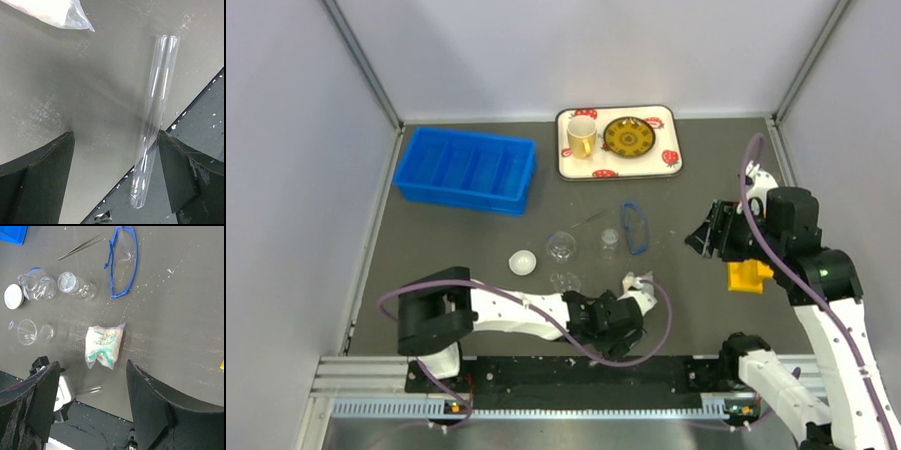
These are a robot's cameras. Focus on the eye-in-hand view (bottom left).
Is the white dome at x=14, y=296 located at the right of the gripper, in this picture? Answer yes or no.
no
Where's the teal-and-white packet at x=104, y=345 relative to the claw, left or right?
right
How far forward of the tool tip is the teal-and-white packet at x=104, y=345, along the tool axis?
5.7 in
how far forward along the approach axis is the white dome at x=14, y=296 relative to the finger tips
12.9 in
